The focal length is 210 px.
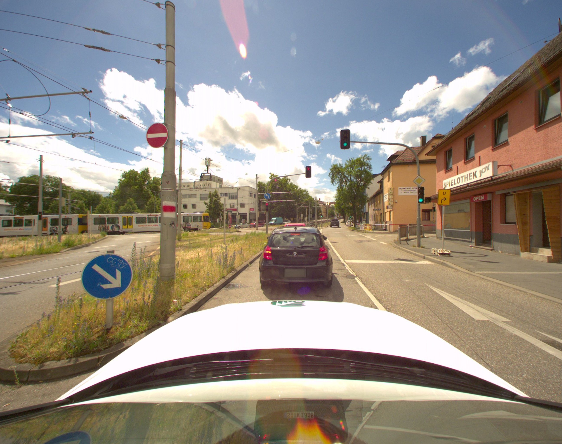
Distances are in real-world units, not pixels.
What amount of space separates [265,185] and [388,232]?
5805cm

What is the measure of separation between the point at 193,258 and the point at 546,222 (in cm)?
1223

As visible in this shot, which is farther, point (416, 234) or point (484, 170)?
point (416, 234)

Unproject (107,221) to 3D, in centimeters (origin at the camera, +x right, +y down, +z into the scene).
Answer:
(-2847, 12, 3371)

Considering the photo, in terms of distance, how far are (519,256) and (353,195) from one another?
28.8 meters

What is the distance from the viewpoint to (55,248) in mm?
11437

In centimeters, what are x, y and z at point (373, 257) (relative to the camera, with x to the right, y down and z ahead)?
(376, 153, 896)

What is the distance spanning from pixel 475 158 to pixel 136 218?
140 feet

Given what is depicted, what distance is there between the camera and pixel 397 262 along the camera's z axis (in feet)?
25.5

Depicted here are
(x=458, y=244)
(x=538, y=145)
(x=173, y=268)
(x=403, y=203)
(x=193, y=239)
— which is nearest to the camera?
(x=173, y=268)

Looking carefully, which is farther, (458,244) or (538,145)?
(458,244)

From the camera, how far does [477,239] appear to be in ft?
36.1

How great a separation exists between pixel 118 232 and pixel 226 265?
3825 centimetres

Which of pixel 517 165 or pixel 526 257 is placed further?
pixel 517 165

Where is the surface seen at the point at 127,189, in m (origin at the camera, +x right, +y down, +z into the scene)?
(-50.42, -9.84, 67.40)

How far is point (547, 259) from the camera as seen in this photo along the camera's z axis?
23.2 ft

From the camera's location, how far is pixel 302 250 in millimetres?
4376

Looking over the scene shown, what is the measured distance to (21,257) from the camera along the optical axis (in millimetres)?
9739

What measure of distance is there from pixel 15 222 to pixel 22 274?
42.1 m

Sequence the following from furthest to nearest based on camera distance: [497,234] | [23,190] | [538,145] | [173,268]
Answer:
[23,190]
[497,234]
[538,145]
[173,268]

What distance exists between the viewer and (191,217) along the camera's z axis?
3837 centimetres

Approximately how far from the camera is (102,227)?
110ft

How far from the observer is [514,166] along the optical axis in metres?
8.66
